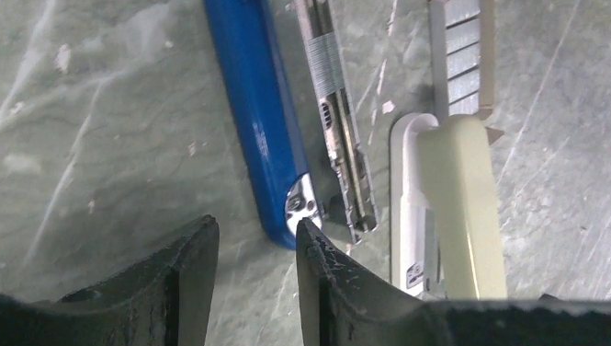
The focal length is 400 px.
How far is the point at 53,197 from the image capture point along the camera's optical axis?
0.113 meters

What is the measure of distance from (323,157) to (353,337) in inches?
4.03

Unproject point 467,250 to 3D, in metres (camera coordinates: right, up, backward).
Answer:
(0.073, -0.036, -0.187)

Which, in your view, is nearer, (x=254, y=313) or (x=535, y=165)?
(x=254, y=313)

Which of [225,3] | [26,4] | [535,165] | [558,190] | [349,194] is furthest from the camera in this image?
[558,190]

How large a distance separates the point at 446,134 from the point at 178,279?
5.43 inches

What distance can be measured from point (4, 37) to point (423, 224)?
0.191m

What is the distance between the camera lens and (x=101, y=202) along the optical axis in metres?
0.122

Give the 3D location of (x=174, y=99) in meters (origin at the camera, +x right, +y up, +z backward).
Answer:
(-0.045, 0.025, -0.131)

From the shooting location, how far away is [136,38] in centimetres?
12.0

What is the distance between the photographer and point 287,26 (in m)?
0.135

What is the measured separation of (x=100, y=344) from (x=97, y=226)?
8.5 centimetres

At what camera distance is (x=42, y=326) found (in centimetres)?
3.9

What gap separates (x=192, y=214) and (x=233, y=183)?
2.0 cm

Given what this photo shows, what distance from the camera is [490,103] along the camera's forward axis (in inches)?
9.66

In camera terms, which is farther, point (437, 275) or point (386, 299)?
point (437, 275)

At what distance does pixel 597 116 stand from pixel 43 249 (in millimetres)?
460

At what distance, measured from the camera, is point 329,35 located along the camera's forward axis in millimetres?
133

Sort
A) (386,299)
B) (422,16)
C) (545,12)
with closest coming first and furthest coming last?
(386,299), (422,16), (545,12)

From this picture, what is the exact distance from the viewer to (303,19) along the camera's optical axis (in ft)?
0.419

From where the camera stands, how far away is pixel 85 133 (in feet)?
0.378

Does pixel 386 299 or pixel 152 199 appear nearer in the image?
pixel 386 299

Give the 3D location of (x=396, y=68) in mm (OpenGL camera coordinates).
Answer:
(44, 51, -201)
